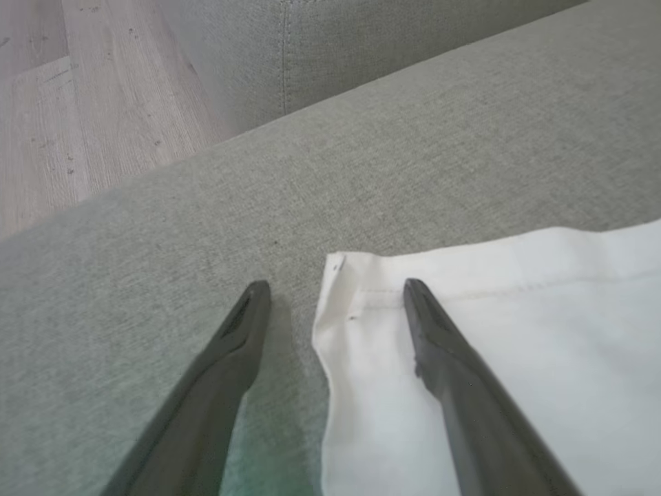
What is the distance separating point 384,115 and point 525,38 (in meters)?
0.085

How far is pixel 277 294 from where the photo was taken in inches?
5.93

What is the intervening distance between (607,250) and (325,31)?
0.782 ft

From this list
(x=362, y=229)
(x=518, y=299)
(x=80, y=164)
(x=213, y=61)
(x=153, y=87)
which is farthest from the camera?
(x=153, y=87)

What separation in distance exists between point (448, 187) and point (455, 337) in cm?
8.9

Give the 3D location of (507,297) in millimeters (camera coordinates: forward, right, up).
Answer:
(139, 75, -21)

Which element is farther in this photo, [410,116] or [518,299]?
[410,116]

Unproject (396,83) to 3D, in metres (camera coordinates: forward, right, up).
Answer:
(0.180, 0.035, 0.087)

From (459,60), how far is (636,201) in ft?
0.361

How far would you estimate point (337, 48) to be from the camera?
26.6 centimetres

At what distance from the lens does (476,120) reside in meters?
0.150

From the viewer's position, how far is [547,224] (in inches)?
6.03

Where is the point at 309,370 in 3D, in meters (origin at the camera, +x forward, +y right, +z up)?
(0.129, -0.008, -0.048)

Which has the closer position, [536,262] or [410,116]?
[536,262]

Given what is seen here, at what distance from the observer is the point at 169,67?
0.718 metres

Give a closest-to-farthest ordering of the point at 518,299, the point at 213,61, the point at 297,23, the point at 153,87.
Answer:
the point at 518,299 → the point at 297,23 → the point at 213,61 → the point at 153,87

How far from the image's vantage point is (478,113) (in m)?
0.152

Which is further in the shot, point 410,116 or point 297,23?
point 297,23

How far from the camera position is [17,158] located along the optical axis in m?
0.626

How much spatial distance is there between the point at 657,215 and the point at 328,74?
23.6 centimetres

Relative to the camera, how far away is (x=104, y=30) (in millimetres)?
772

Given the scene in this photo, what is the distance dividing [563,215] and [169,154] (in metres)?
0.642

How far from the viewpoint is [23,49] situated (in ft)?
2.479
